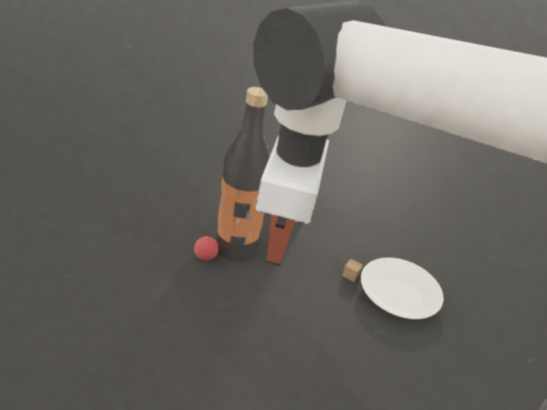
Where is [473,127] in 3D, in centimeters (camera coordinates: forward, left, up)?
(36.7, -14.7, 5.7)

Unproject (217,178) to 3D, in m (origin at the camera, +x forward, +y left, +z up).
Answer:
(1.074, 0.119, 0.057)

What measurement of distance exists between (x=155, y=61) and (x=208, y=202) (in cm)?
72.6

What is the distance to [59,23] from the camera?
5.470 feet

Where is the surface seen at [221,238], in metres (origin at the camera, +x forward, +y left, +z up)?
(0.859, 0.088, -0.058)

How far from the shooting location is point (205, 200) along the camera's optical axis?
1004mm

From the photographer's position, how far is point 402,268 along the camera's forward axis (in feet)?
2.955

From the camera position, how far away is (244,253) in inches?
34.06

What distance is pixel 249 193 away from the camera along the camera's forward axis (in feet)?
2.590

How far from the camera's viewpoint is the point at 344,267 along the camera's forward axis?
872 mm

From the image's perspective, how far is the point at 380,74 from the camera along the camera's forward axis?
406mm

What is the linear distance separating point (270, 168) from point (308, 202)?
54mm

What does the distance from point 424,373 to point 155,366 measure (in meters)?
0.388

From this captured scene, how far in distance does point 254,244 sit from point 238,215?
0.255 feet

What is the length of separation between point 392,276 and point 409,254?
0.086m

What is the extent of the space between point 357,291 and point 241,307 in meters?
0.205

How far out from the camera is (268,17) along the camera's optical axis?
45.3 centimetres

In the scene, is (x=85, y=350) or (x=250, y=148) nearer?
(x=85, y=350)

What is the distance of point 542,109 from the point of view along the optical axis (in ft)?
1.072
